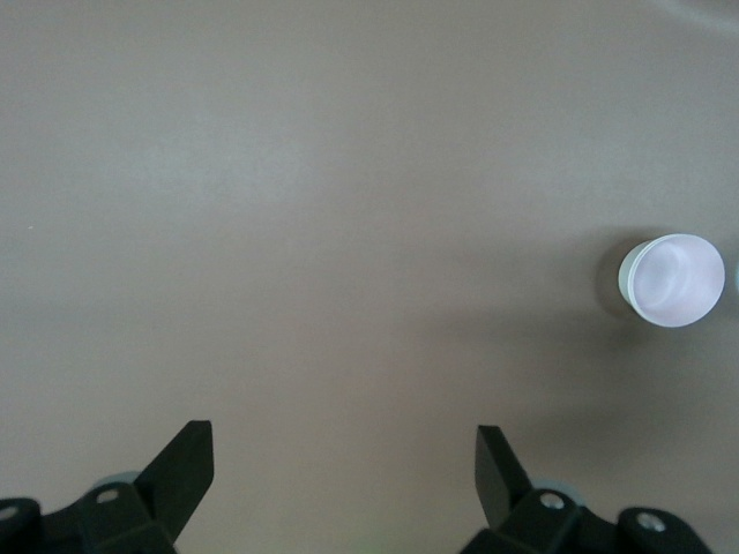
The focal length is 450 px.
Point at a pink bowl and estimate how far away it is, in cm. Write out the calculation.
Location: (674, 281)
Edges: (658, 237), (688, 325)
Apparent span = sqrt((688 - 658)^2 + (325 - 237)^2) = 93 px
Actual span: about 12.0 cm
Distance = focal length * actual span / apparent span = 450 * 12.0 / 93 = 58.1 cm
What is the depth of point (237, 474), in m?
0.648
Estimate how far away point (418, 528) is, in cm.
65.9
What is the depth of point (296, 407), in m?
0.632
